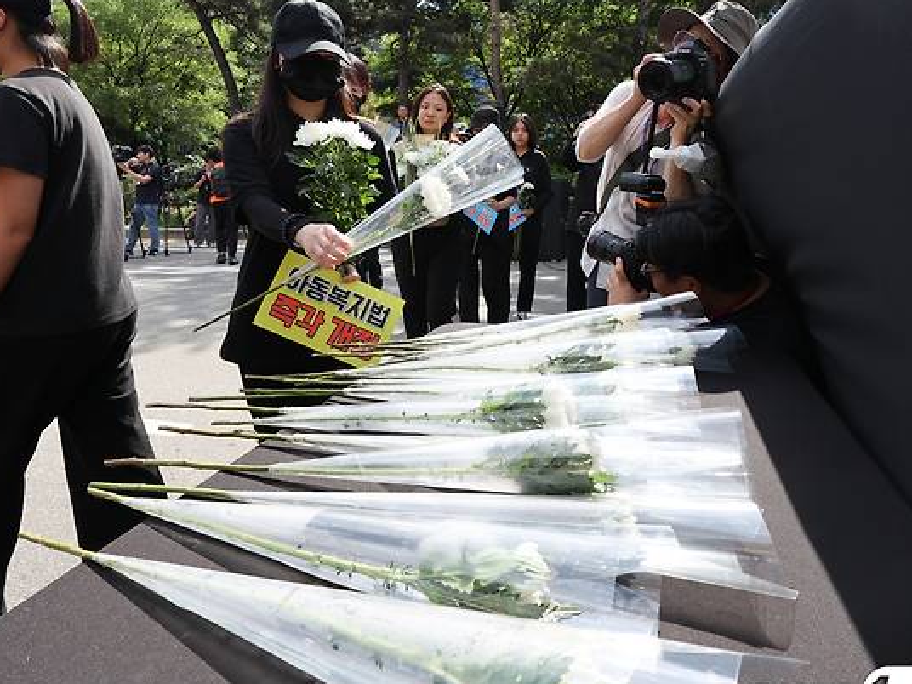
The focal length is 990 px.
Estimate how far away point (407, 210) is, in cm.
218.4
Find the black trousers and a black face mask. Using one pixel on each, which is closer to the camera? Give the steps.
Black trousers: at (0, 468), depth ≈ 187.2 cm
Black face mask: at (312, 77), depth ≈ 216.9 cm
Compare the depths: 187.2 < 216.9
Closer: black trousers
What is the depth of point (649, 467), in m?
1.363
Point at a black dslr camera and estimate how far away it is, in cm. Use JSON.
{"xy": [679, 75], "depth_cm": 214.5}
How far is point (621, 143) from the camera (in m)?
2.720
